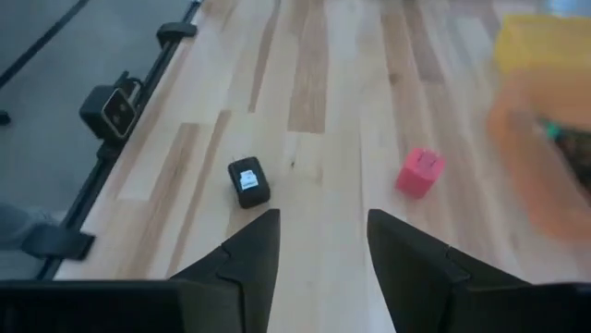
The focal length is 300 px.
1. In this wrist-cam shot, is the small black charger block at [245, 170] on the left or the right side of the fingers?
left
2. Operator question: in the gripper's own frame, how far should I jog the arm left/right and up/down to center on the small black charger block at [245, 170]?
62 mm left and 49 mm down
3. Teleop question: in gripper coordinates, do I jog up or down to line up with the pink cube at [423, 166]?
down
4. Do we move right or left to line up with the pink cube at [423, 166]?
right
